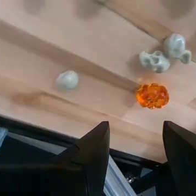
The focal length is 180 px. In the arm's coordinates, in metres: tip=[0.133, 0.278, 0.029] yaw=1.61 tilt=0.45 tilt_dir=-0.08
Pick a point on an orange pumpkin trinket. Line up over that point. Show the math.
Orange pumpkin trinket: pixel (152, 95)
Spot straight below the gripper: (138, 99)
Offset right in the image ≈ 0.008 m
Offset up in the image ≈ 0.005 m
Image right, in the arm's axes = (cos(yaw), sin(yaw)) = (cos(1.61), sin(1.61)) = (-0.039, 0.999)
Image up, in the arm's axes = (-sin(yaw), cos(yaw)) = (-0.999, -0.039)
Move = offset right × image right + offset up × image up = 0.008 × (-0.039, 0.999) + 0.005 × (-0.999, -0.039) = (-0.005, 0.008) m
New position = tip + move = (0.133, 0.278) + (-0.005, 0.008) = (0.128, 0.286) m
Length of the move = √((-0.005)² + 0.008²) = 0.009 m
Lined up before moving (within 0.02 m)? 0.009 < 0.02, so yes
